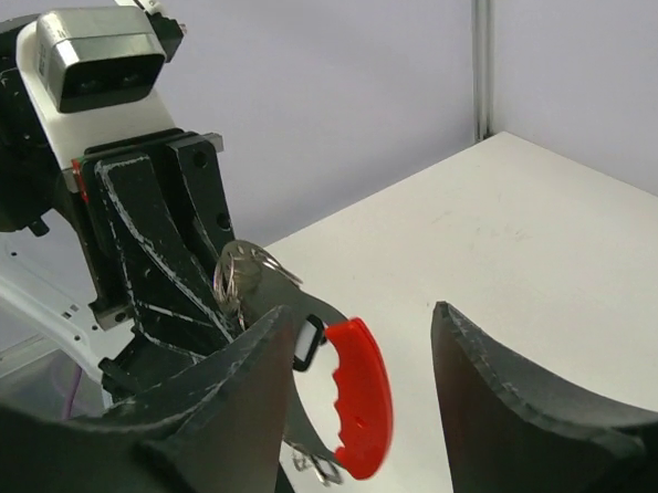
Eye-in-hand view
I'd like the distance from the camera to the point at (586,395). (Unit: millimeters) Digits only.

76

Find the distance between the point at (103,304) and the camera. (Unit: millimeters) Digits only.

260

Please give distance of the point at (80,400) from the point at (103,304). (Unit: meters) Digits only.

0.501

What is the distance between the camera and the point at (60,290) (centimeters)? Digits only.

52.6

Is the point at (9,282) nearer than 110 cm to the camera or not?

Yep

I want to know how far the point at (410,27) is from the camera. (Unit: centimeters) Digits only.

83.7

